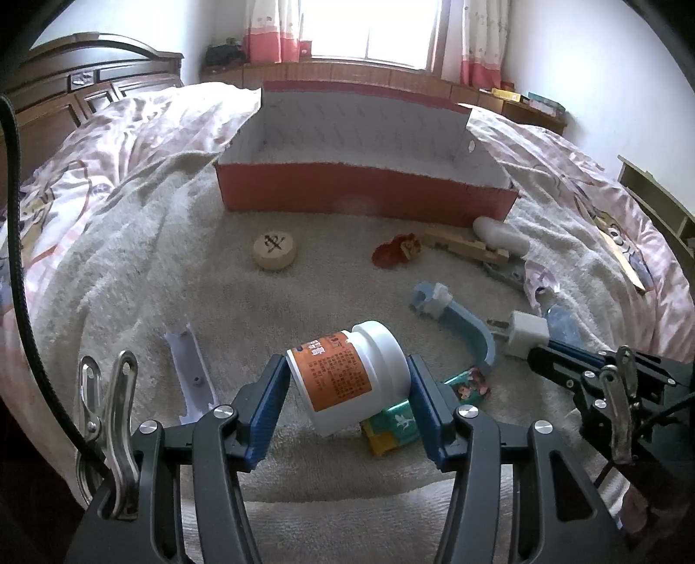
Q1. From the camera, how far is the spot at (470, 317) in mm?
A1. The spot at (470, 317) sits about 156mm away.

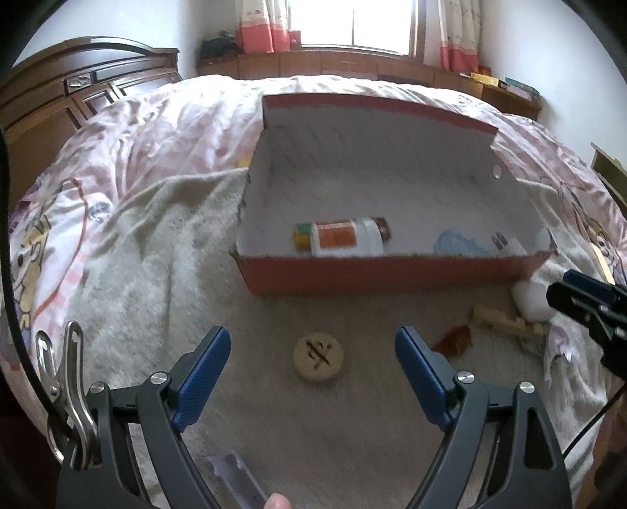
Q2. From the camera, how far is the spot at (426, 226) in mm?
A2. The spot at (426, 226) sits about 210mm away.

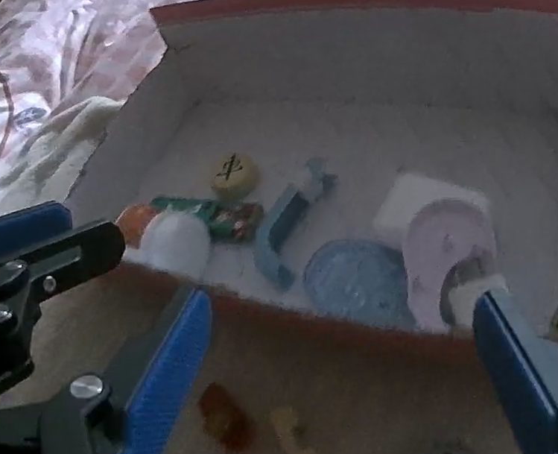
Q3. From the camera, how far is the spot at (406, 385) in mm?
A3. The spot at (406, 385) sits about 188mm away.

